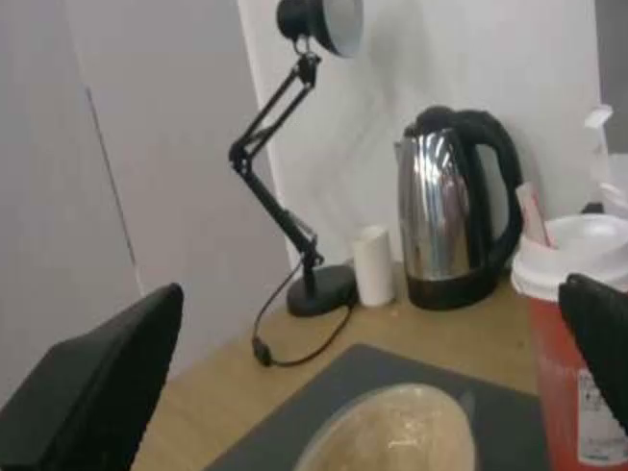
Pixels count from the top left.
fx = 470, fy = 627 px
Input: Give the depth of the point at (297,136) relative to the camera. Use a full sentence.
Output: The z-distance from the camera to the point at (297,136) is 119.1 centimetres.
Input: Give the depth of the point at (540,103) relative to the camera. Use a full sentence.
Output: The z-distance from the camera to the point at (540,103) is 69.8 centimetres.
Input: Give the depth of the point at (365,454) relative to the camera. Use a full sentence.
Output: The z-distance from the camera to the point at (365,454) is 44.4 centimetres.
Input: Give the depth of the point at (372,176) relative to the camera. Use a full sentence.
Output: The z-distance from the camera to the point at (372,176) is 102.5 centimetres.
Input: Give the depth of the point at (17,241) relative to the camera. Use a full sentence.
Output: The z-distance from the camera to the point at (17,241) is 111.4 centimetres.
